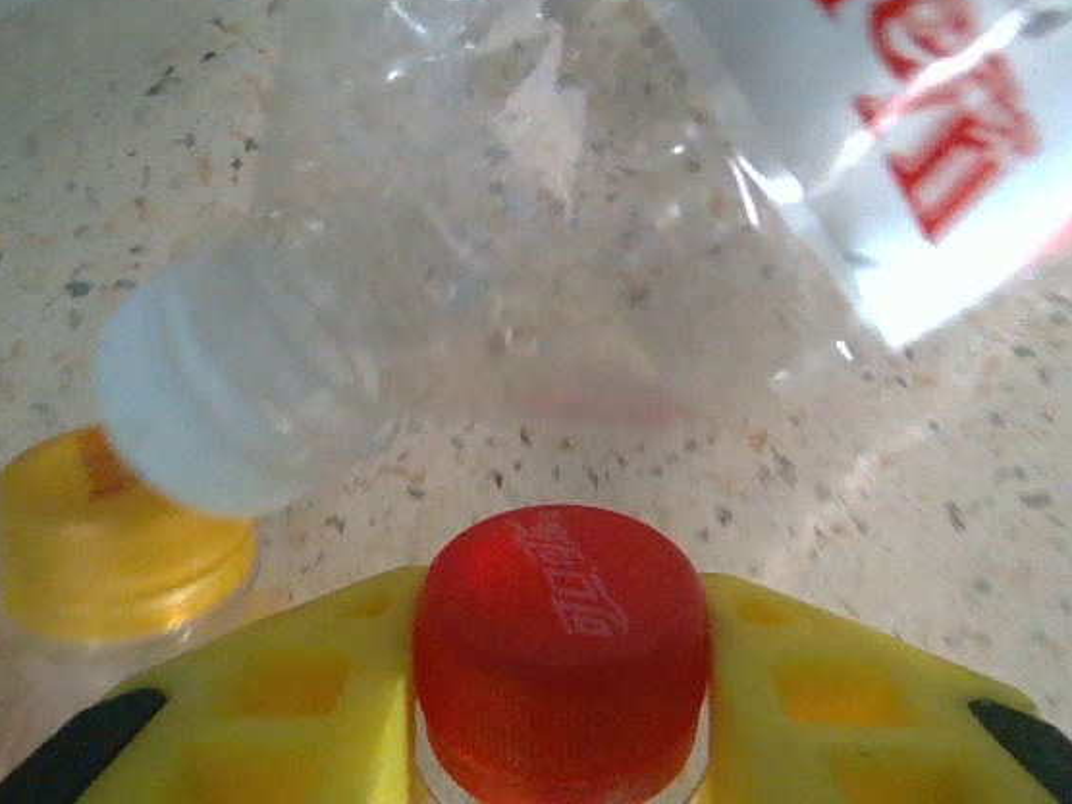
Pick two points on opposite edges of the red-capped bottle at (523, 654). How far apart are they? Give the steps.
True size ~ 2.8 cm
Endpoints: (413, 654), (712, 654)
Size in the image = 712 - 413 = 299 px
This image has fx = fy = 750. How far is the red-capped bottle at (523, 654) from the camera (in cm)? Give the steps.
Depth = focal length * true size / size in the image = 750 * 2.8 / 299 = 7.0 cm
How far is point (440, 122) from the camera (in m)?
0.111
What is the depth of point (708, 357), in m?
0.115
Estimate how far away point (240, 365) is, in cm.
7.7
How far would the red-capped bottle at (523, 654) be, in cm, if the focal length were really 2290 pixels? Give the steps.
Depth = focal length * true size / size in the image = 2290 * 2.8 / 299 = 21.4 cm
